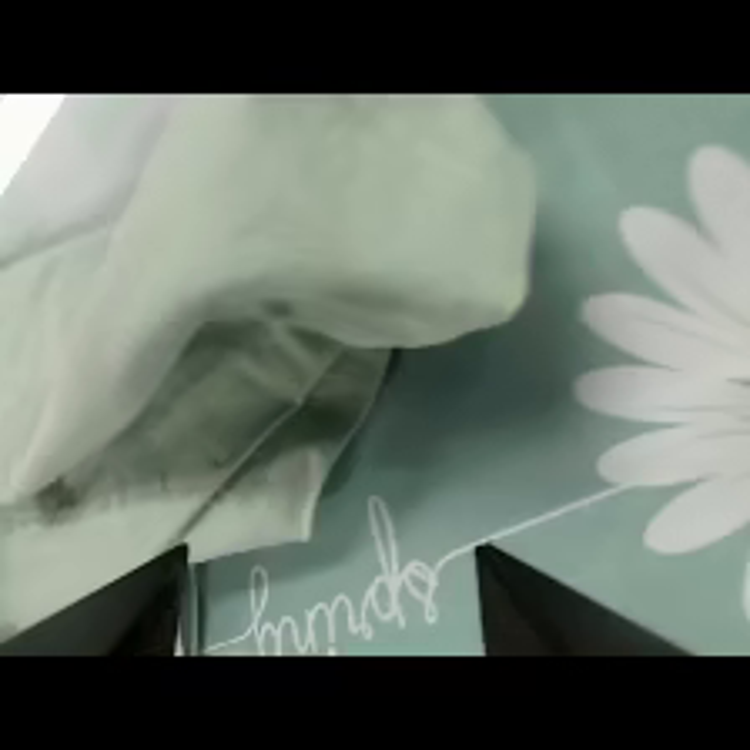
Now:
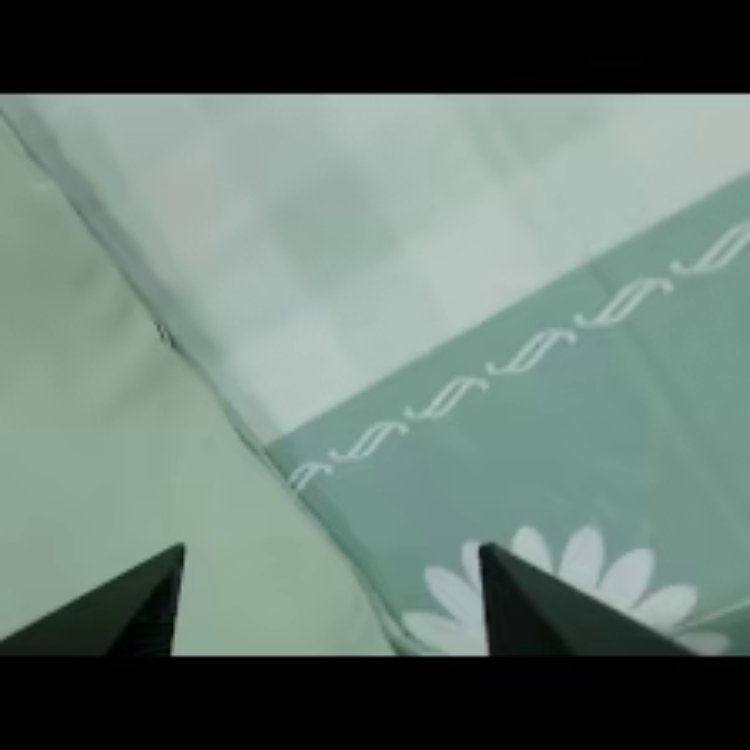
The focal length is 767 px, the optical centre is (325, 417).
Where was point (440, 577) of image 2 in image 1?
[641, 227]
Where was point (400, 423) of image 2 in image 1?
out of view
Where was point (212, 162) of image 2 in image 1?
out of view
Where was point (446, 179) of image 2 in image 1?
out of view
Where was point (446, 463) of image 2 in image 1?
out of view
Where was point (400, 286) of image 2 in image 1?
out of view
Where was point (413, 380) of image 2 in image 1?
out of view
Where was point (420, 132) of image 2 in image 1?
out of view
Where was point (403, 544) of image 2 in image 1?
[576, 174]
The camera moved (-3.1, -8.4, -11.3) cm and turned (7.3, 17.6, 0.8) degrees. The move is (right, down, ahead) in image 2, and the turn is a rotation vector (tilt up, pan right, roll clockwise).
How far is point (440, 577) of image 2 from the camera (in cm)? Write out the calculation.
In image 1: (641, 227)
Lens distortion: small
Corrected for the turn = (641, 227) rotated by (-7.3, -17.6, -0.8) degrees = (383, 336)
Shift in y = 336 - 577 = -241 px
Pixels from centre = 336 - 417 = -81 px
Depth = (focal length * move down - pixels from centre * move ahead) / shift = (767 * (-8.4) - (-81) * (-11.3)) / (-241) = (-6442.8 - 915.3) / (-241) = -7358.1 / (-241) = 30.5 cm
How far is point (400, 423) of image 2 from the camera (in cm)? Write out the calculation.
In image 1: out of view, so can't triangulate
Depth: about 29.9 cm
